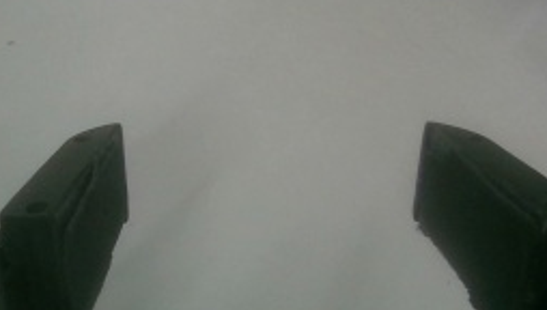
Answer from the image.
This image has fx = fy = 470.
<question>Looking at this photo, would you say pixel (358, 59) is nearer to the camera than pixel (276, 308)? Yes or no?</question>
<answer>no</answer>
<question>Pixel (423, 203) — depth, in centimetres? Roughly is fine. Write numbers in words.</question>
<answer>ten centimetres</answer>
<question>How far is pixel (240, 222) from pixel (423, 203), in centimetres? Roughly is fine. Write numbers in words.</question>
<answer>nine centimetres</answer>
